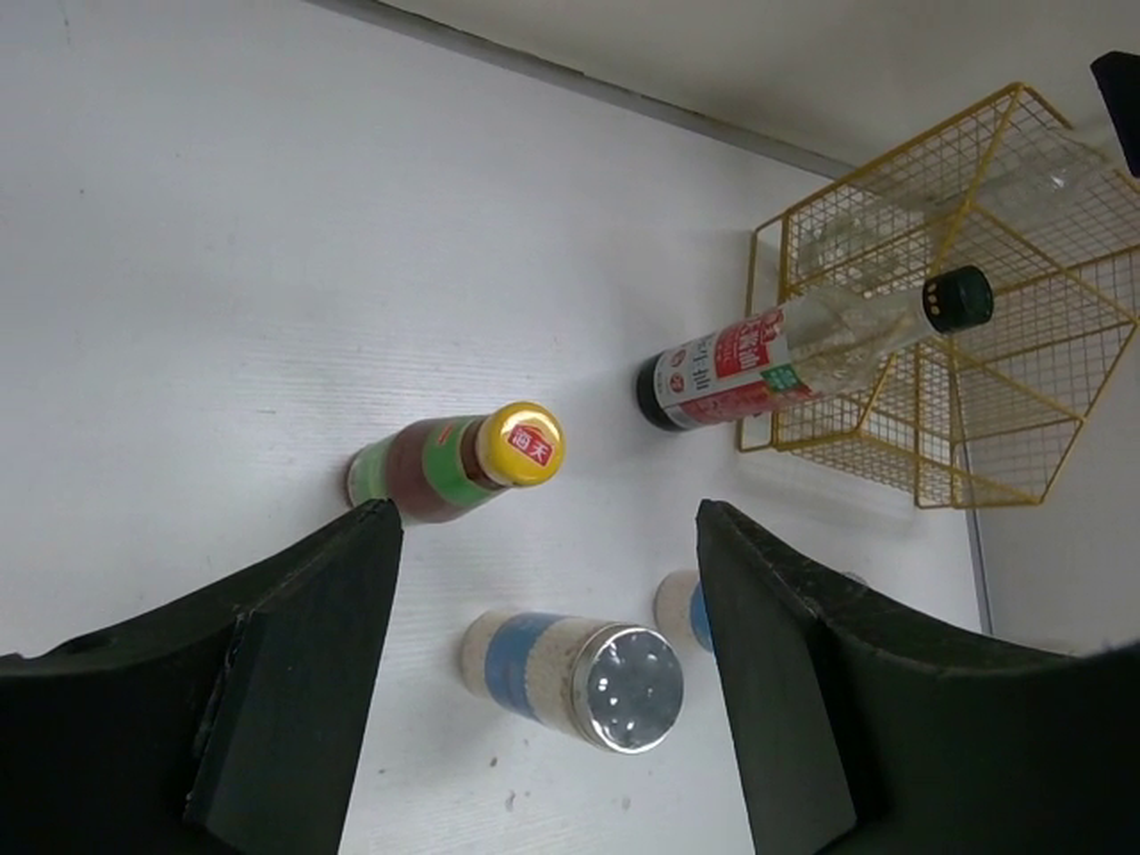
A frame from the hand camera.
Guess how far the yellow cap is from the lens. Measure in inches.
Answer:
About 10.4 inches.
Would the yellow cap go between two walls 2.6 inches apart? Yes or no?
Answer:
Yes.
